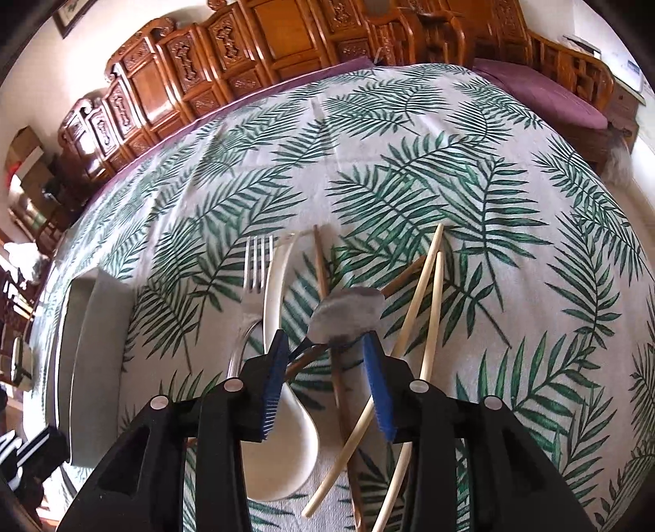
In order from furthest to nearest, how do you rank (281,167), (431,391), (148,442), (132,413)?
(281,167) > (132,413) > (431,391) > (148,442)

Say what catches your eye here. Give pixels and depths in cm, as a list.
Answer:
- fork [256, 266]: 18.3 cm
- big white spoon [287, 418]: 12.3 cm
- small metal spoon [348, 313]: 13.0 cm

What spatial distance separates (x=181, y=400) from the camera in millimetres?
144

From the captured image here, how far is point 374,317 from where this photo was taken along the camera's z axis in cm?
13.1

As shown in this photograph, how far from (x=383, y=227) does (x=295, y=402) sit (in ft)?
0.412

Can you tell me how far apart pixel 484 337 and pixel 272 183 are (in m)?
0.217

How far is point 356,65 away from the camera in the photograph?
2.245ft

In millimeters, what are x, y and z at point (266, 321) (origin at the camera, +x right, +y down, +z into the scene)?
(-38, 29, 157)

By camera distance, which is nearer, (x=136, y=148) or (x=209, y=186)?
(x=209, y=186)

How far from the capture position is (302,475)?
10.5cm

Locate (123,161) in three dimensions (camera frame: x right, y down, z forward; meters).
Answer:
(-1.193, -0.678, 1.011)

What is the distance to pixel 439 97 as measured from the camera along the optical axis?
9.98 inches

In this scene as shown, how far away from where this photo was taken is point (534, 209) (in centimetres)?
14.2

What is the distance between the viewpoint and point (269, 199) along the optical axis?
0.715ft

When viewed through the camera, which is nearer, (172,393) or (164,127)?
(172,393)

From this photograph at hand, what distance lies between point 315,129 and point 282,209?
0.134 m

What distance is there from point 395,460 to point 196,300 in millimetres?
178

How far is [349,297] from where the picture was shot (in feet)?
0.432
